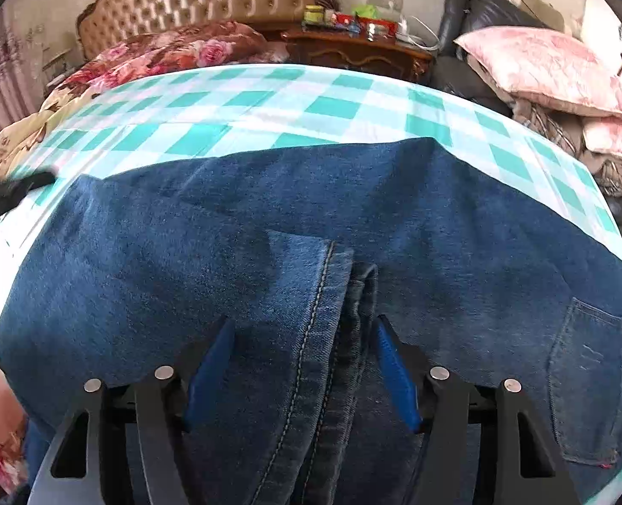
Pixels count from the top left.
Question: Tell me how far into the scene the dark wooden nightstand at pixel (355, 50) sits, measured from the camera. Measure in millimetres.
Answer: 745 mm

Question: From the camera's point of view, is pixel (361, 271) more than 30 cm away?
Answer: no

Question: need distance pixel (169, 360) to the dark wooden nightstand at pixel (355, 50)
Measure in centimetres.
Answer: 104.1 cm

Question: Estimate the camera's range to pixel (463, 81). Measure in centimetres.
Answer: 48.0 cm

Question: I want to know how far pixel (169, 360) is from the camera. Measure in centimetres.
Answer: 10.2 cm

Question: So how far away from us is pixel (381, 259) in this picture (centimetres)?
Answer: 13.2 cm

